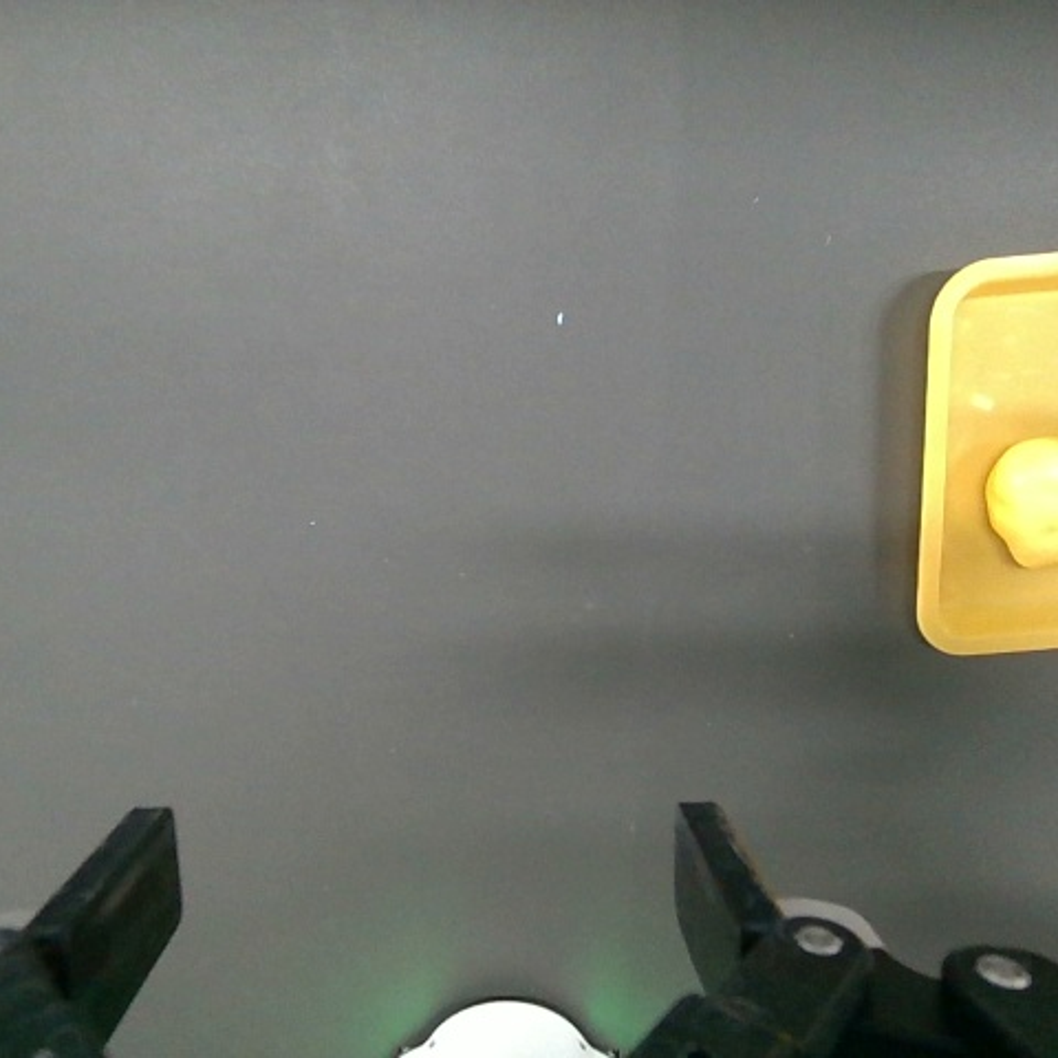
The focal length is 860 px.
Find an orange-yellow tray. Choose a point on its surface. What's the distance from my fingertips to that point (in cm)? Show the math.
Where the fingertips would meet: pixel (429, 861), depth ≈ 16.4 cm
Orange-yellow tray: pixel (1052, 342), depth ≈ 55.8 cm
Ahead = object depth - fingertip depth = 55.8 - 16.4 = 39.4 cm
Right of the fingertips ≈ 38.6 cm
Down from the fingertips ≈ -19.1 cm
Straight-line distance = √(ahead² + right² + down²) = √(39.4² + 38.6² + (-19.1)²) = 58.4 cm
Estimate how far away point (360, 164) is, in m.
0.54
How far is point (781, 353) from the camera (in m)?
0.57
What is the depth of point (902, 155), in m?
0.53
